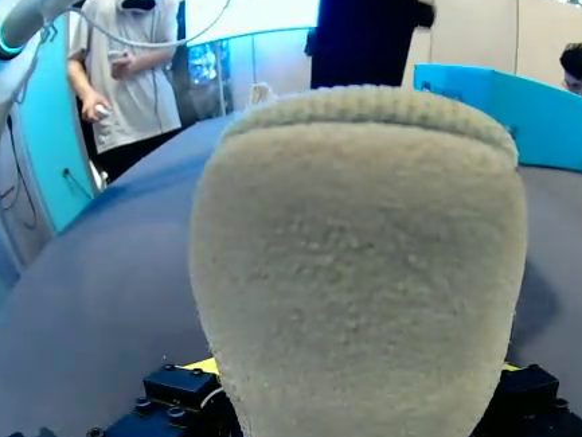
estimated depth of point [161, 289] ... 193 mm
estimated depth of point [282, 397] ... 52 mm
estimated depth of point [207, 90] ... 1947 mm
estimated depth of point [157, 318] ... 169 mm
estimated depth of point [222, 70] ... 1882 mm
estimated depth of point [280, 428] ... 54 mm
